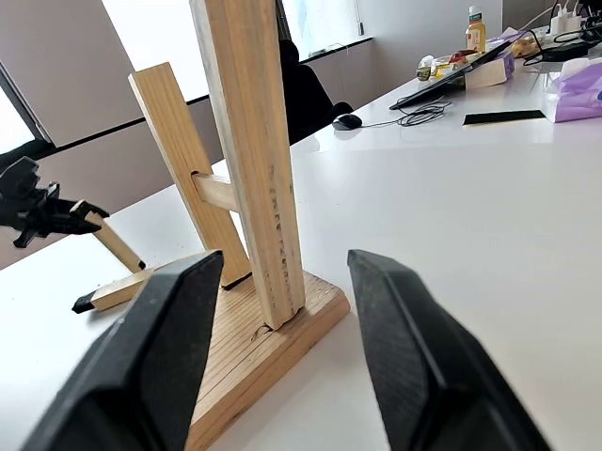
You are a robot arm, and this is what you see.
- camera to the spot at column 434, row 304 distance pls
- It's roughly 6.6 centimetres from the lens.
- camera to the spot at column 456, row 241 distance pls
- It's roughly 28.6 centimetres from the lens.
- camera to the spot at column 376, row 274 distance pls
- It's roughly 7.7 centimetres from the lens.
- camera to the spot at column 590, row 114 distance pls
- It's roughly 42.3 centimetres from the lens.
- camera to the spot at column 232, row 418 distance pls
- It's roughly 19.5 centimetres from the lens.
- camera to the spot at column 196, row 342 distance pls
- It's roughly 8.0 centimetres from the lens.
